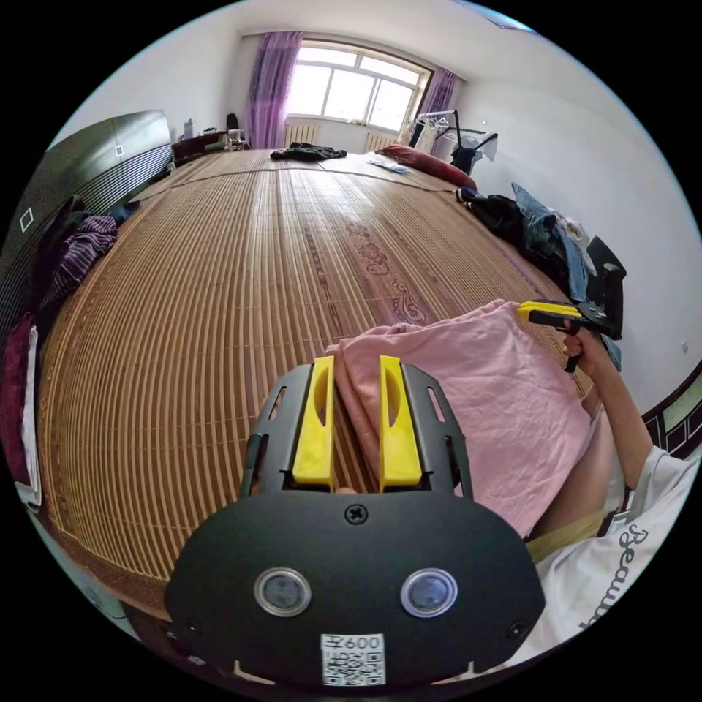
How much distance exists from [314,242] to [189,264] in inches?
11.03

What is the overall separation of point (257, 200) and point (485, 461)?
2.805ft

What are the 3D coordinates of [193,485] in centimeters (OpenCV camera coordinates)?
(-18.1, 14.1, 16.2)

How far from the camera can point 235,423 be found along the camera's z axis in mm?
213

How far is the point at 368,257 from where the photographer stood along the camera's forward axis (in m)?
0.435

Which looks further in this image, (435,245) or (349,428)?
(435,245)

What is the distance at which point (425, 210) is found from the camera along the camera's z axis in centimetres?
71.1

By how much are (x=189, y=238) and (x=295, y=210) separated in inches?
11.95

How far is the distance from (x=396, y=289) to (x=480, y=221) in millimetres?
901

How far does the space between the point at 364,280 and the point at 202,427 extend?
36.5 cm

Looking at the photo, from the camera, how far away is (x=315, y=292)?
346mm

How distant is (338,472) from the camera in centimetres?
21.2

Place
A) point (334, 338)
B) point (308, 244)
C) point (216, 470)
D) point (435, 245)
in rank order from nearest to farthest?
point (216, 470), point (334, 338), point (308, 244), point (435, 245)

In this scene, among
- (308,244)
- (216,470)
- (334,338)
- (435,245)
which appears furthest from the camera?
(435,245)

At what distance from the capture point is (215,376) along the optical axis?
234 millimetres

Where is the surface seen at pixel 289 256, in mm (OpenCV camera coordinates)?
(-135, -211, 384)

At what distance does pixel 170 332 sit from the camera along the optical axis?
0.797ft

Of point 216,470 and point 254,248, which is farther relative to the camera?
point 254,248

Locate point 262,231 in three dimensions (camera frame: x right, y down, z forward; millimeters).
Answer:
(-224, -308, 417)

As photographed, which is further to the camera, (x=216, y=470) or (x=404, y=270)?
(x=404, y=270)

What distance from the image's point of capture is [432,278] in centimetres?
44.9

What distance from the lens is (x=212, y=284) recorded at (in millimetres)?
307

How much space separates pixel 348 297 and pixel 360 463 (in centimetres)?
26.8
